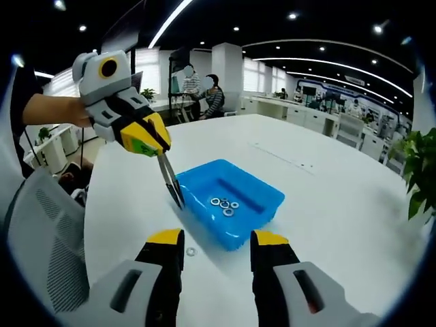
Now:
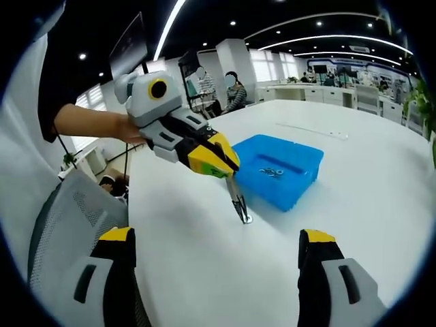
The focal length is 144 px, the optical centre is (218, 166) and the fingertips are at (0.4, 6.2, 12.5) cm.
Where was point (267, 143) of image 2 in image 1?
[228, 171]
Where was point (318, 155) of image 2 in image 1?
[278, 197]
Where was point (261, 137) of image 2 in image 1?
[224, 163]
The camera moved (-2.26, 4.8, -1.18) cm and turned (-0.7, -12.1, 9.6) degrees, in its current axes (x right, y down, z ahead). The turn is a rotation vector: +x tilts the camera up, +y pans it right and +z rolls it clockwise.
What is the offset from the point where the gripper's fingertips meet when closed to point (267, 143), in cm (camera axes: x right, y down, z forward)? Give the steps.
In image 1: (228, 171)
Lens distortion: small
Corrected for the turn = (228, 171) rotated by (0.7, 12.1, -9.6) degrees = (260, 165)
Shift in y = 165 − 143 = 22 px
Pixels from centre = 165 − 166 = -1 px
Depth = (focal length × move down − pixels from centre × move ahead) / shift = (144 × 4.8 − (-1) × (-1.18)) / 22 = (691.2 − 1.18) / 22 = 690.02 / 22 = 31.4 cm
Right of the camera ≈ 11.2 cm
Down from the camera ≈ -5.3 cm
Offset = (right, down, depth) − fingertips = (11.2, -5.3, 31.4) − (0.4, 6.2, 12.5) = (10.8, -11.5, 18.9) cm
Between the fingers? no
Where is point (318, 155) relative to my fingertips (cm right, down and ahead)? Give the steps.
In image 1: (278, 197)
Lens distortion: too large to triangulate
Estimated depth ≈ 20.6 cm
Right of the camera ≈ 17.3 cm
Down from the camera ≈ -1.9 cm
Offset = (right, down, depth) − fingertips = (17.3, -1.9, 20.6) − (0.4, 6.2, 12.5) = (16.9, -8.1, 8.1) cm
Between the fingers? no
